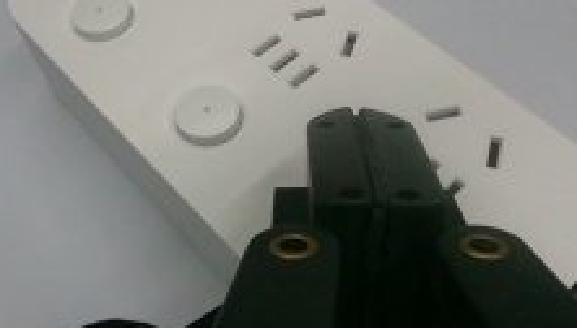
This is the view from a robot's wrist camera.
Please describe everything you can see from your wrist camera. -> A white power strip with round buttons and socket slots lies diagonally across a plain, pale grey surface. Your dark gripper reaches in from the bottom, with its two fingers close together over part of the strip. Brass-coloured rings are visible on the gripper's joints.
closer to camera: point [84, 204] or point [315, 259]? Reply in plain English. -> Weighing point [84, 204] against point [315, 259] for camera distance, the nearer is point [315, 259].
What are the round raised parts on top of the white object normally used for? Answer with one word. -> Switching
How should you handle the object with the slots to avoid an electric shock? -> Keep metal out of its slots.
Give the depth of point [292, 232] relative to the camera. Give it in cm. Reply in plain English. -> The z-distance from the camera to point [292, 232] is 7.8 centimeters.
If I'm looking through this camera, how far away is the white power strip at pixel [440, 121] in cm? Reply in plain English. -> Relative to the camera, the white power strip at pixel [440, 121] sits at a depth of 12.2 centimeters.
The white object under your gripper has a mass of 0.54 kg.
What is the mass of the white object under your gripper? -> 0.54 kg
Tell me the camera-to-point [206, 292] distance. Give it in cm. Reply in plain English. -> Point [206, 292] is at a depth of 13.6 centimeters.
